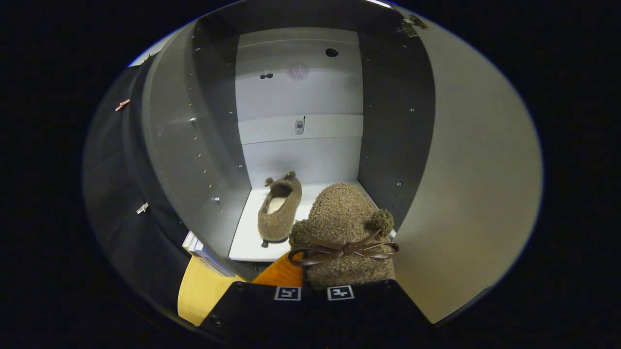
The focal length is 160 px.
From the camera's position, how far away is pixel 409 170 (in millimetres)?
235

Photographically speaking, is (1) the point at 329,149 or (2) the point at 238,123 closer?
(2) the point at 238,123

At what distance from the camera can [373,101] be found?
12.31 inches

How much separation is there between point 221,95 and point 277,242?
36.7cm

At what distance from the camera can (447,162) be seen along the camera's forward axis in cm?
14.7

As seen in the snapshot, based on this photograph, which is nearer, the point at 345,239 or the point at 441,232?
the point at 345,239

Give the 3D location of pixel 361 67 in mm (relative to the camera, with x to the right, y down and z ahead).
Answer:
(126, -354, 309)

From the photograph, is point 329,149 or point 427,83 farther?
point 329,149

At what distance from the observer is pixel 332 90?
34.9 cm

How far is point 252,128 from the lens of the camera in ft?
1.232

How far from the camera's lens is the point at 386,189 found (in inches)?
12.65

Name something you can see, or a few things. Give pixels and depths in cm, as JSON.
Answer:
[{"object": "open shoe cabinet", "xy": [194, 145], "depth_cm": 18.0}]

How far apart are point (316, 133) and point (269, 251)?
342 mm

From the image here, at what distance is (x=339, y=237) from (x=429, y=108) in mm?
224

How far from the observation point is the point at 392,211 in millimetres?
296

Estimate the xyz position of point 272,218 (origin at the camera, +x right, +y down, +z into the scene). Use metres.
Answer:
(-0.070, 0.072, 0.251)

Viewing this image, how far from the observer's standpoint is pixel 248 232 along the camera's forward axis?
0.958 ft

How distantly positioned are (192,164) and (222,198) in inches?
4.24
